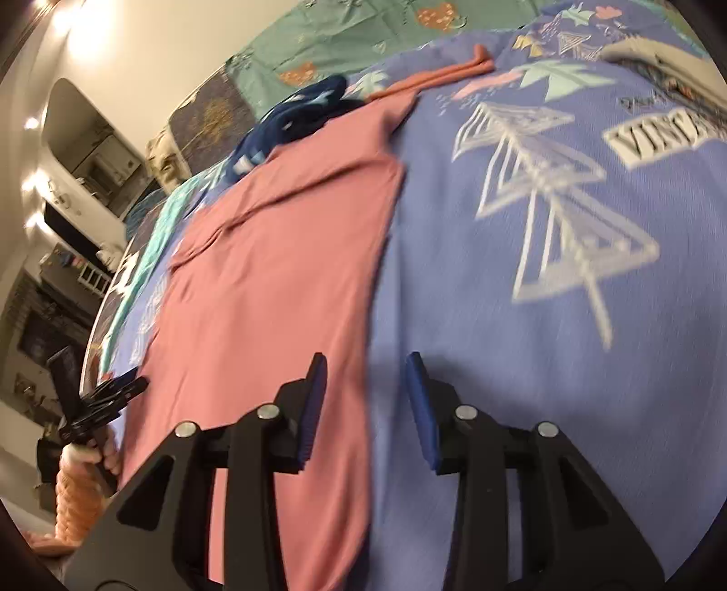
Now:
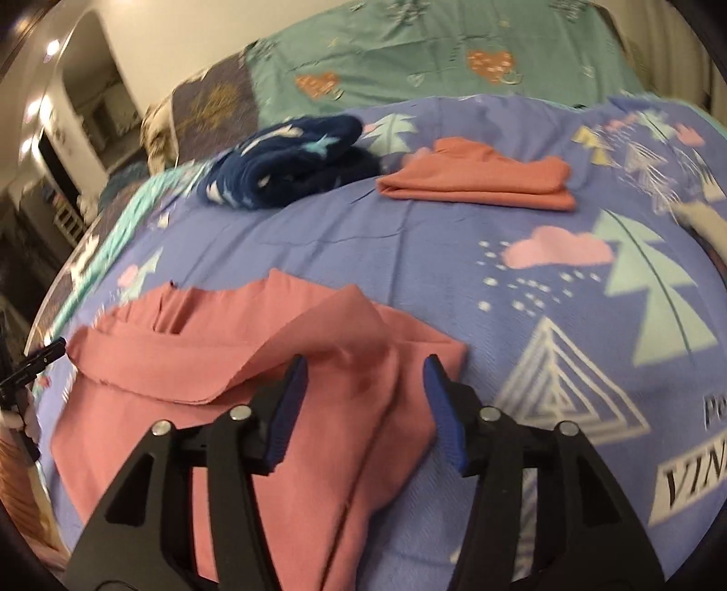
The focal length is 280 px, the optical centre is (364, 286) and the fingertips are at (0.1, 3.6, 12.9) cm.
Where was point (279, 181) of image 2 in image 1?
[298, 124]
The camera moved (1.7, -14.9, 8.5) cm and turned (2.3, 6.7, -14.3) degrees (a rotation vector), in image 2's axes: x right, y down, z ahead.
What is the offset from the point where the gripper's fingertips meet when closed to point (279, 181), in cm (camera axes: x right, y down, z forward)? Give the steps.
In image 1: (298, 124)
Lens distortion: too large to triangulate
Depth ≈ 31.2 cm
Right of the camera ≈ -10.3 cm
Down from the camera ≈ -12.8 cm
Offset = (right, down, depth) - fingertips = (-10.3, -12.8, 31.2) - (0.1, 3.6, 12.9) = (-10.4, -16.4, 18.3) cm
Would closing now pinch that exact spot? no
